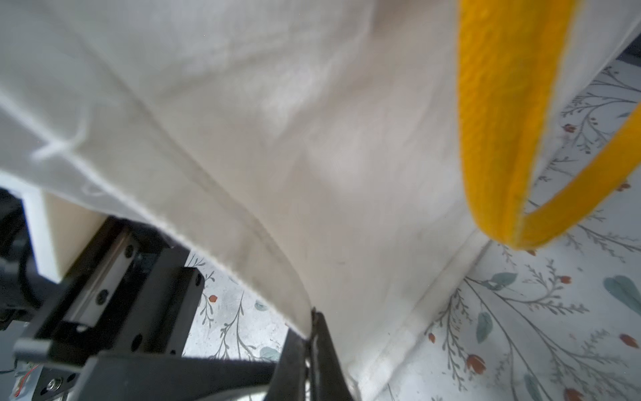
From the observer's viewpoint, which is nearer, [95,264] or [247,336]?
[95,264]

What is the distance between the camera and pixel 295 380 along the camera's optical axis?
0.198ft

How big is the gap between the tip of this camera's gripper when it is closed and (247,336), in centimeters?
16.9

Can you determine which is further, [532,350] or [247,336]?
[247,336]

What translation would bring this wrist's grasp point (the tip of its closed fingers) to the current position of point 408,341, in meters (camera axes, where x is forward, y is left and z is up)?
(0.089, -0.080, -0.060)

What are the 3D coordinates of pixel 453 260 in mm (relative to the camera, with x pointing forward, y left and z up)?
(215, -136, -57)

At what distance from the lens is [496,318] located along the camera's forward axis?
0.18 meters

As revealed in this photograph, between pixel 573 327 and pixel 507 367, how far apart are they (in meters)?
0.06

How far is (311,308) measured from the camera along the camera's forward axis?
91 mm

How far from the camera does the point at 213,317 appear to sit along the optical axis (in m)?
0.25

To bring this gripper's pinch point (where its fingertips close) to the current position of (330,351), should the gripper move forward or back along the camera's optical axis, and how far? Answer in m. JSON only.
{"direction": "back", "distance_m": 0.024}

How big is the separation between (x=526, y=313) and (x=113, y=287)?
27.1 cm

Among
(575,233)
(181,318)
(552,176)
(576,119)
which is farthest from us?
(576,119)

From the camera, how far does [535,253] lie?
0.634 feet

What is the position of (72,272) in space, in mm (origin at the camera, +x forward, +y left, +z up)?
(90, 96, -28)

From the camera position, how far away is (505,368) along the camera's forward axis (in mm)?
163

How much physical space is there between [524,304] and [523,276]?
2.1 cm

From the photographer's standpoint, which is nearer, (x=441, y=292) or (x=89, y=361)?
(x=89, y=361)

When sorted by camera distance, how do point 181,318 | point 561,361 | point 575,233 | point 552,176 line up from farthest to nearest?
point 552,176 → point 575,233 → point 561,361 → point 181,318

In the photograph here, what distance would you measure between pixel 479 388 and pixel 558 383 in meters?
0.05

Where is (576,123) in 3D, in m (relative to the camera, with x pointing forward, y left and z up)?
(0.243, -0.287, 0.074)

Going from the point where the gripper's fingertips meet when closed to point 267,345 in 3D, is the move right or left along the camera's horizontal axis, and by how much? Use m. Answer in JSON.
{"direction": "left", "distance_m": 0.043}

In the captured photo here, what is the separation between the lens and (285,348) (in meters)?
0.07

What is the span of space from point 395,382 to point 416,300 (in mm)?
61

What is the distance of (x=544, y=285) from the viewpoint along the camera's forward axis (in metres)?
0.18

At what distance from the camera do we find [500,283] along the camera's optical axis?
19.0cm

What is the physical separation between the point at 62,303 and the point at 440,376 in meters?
0.23
